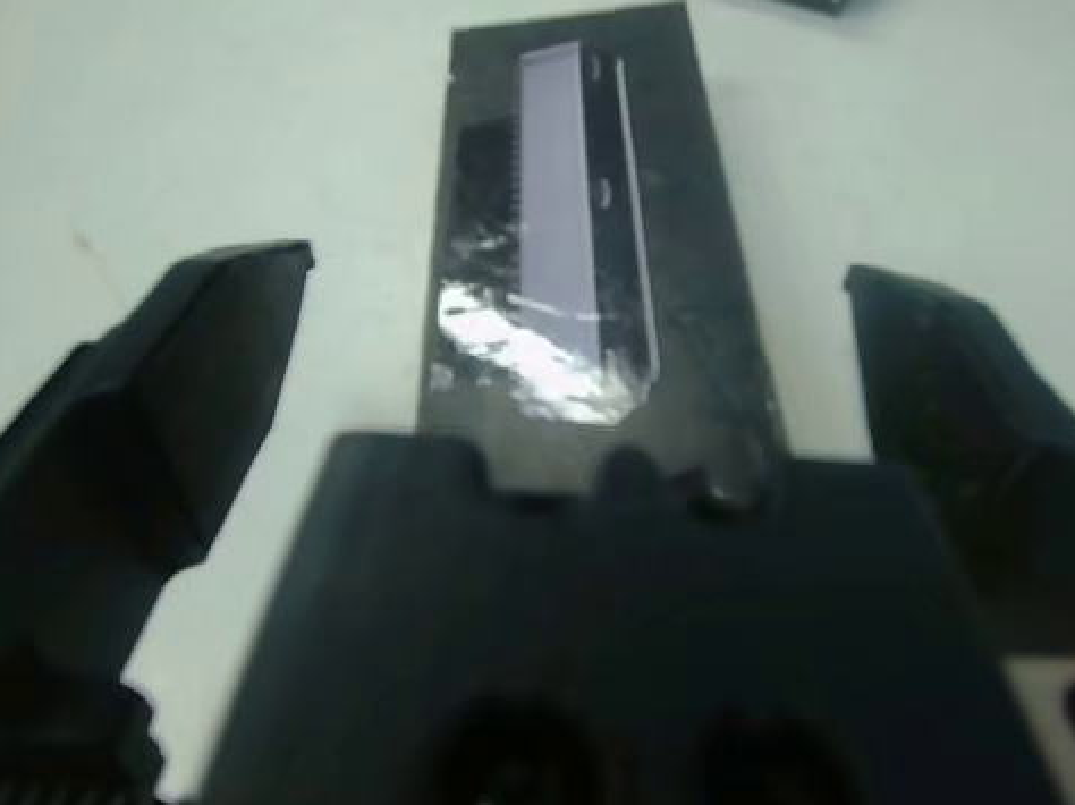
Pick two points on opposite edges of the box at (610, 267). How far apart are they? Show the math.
Physical size: about 5.1 cm
Opposite edges: (429, 291), (740, 250)
Size in the image = sqrt((740 - 429)^2 + (291 - 250)^2) = 314 px
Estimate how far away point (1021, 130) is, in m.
0.147
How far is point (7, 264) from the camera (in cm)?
15.8
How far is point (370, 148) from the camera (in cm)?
16.6
